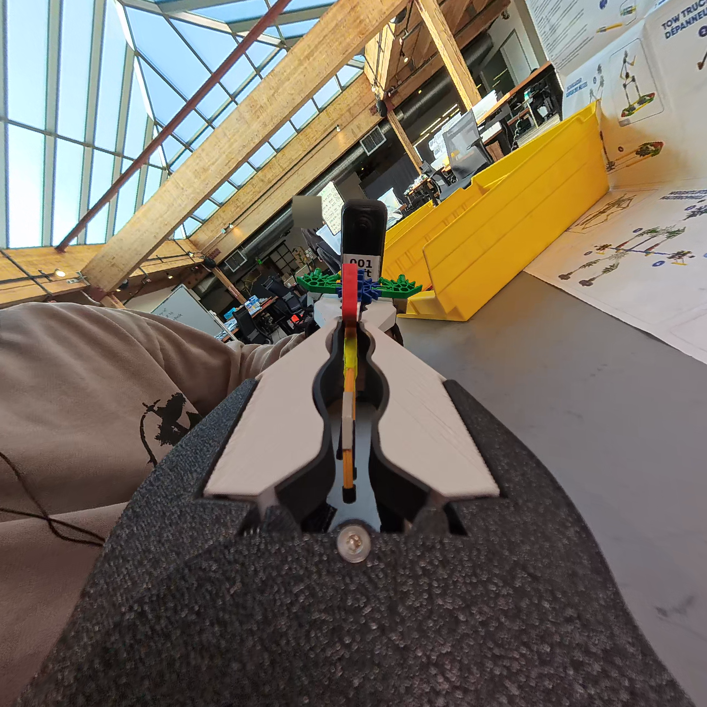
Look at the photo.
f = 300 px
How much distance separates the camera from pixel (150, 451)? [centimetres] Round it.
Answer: ~30 centimeters
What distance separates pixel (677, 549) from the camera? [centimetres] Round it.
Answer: ~11 centimeters
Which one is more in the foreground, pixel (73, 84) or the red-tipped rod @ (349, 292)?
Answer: the red-tipped rod @ (349, 292)
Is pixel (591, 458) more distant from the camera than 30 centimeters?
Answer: no
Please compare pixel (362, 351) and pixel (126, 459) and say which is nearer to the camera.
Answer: pixel (362, 351)
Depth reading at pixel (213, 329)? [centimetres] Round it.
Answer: ~324 centimeters
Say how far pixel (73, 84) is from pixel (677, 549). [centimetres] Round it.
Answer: ~826 centimeters
